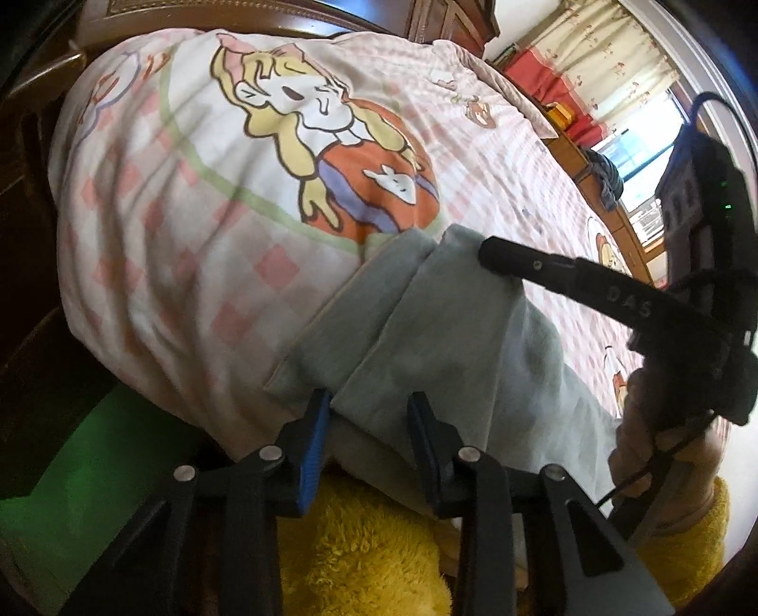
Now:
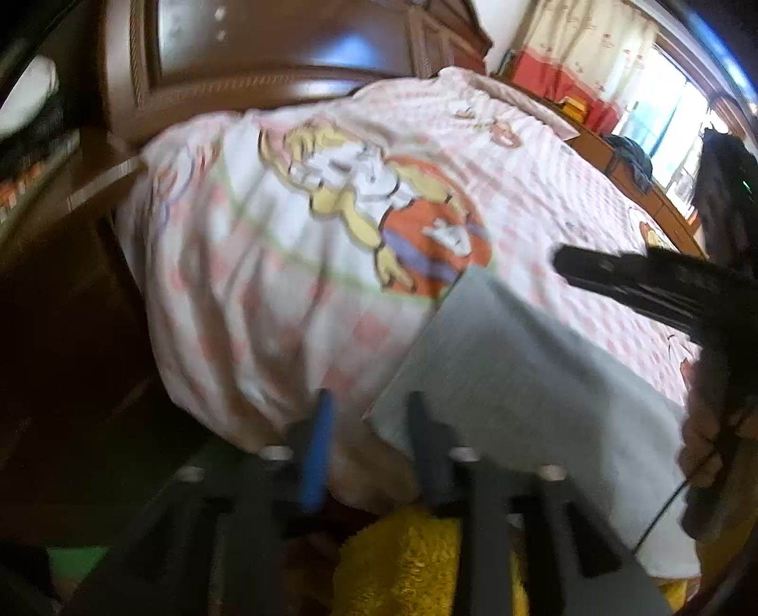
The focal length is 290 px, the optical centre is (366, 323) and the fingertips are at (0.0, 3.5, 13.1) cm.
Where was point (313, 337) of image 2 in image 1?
[210, 266]
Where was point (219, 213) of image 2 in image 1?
[146, 120]
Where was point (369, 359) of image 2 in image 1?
[271, 300]
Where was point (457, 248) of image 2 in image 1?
[400, 195]
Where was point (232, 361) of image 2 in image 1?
[126, 290]
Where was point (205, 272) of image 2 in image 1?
[116, 184]
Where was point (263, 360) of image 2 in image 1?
[156, 290]
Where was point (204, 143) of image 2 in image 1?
[158, 51]
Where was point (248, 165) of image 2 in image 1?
[193, 75]
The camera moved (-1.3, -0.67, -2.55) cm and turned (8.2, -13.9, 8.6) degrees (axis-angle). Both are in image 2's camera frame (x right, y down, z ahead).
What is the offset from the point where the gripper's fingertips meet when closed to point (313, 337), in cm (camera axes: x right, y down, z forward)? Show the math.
In image 1: (210, 266)
Lens distortion: too large to triangulate
Depth by eye ≈ 15.6 cm
Right of the camera = (x - centre x) × depth / focal length = (313 - 366) × 15.6 / 290 = -2.9 cm
Down from the camera = (y - centre y) × depth / focal length = (337 - 323) × 15.6 / 290 = 0.8 cm
Offset = (right, down, depth) - fingertips = (-2.9, 0.8, 15.6) - (0.0, 3.5, 13.1) = (-2.9, -2.7, 2.5) cm
Would the fingertips close on that exact spot? no
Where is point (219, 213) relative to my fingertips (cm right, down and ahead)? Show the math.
In image 1: (146, 120)
Lens distortion: too large to triangulate
Depth by eye ≈ 16.9 cm
Right of the camera ≈ -10.0 cm
Down from the camera ≈ -7.4 cm
Offset = (right, down, depth) - fingertips = (-10.0, -7.4, 16.9) - (0.0, 3.5, 13.1) = (-10.0, -10.9, 3.8) cm
Would the fingertips close on that exact spot? no
